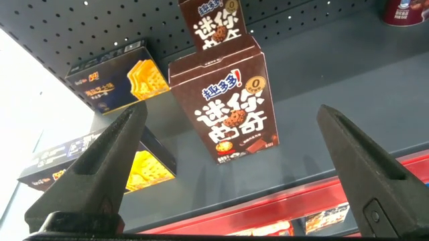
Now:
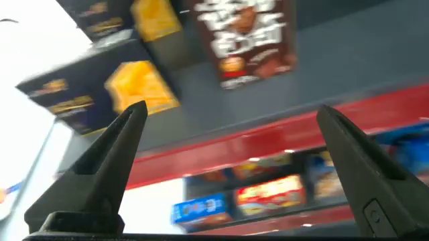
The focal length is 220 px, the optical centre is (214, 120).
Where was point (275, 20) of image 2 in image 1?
[257, 116]
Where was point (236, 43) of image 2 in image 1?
[226, 133]
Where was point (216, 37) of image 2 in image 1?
[211, 130]
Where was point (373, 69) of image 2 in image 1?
hidden
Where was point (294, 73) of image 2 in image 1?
[277, 146]
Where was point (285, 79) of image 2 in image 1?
[270, 153]
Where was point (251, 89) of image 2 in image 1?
[240, 162]
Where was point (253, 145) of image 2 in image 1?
[246, 218]
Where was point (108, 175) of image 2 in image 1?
on the gripper
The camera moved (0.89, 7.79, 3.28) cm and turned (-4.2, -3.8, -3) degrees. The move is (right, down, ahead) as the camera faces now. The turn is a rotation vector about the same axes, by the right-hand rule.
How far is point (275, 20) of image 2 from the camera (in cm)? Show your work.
Match in image 1: (257, 116)
Lens distortion: small
Corrected for the turn = (257, 116) rotated by (4.2, 3.8, 3) degrees = (273, 102)
Shift in y = 102 - 20 = 82 px
Pixels from centre = 102 - 120 = -18 px
Depth = (focal length * move down - pixels from centre * move ahead) / shift = (220 * 7.79 - (-18) * 3.28) / 82 = (1713.8 - (-59.04)) / 82 = 1772.84 / 82 = 21.6 cm
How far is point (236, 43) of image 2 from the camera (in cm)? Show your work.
Match in image 1: (226, 133)
Lens distortion: small
Corrected for the turn = (226, 133) rotated by (4.2, 3.8, 3) degrees = (240, 118)
Shift in y = 118 - 43 = 75 px
Pixels from centre = 118 - 120 = -2 px
Depth = (focal length * move down - pixels from centre * move ahead) / shift = (220 * 7.79 - (-2) * 3.28) / 75 = (1713.8 - (-6.56)) / 75 = 1720.36 / 75 = 22.9 cm
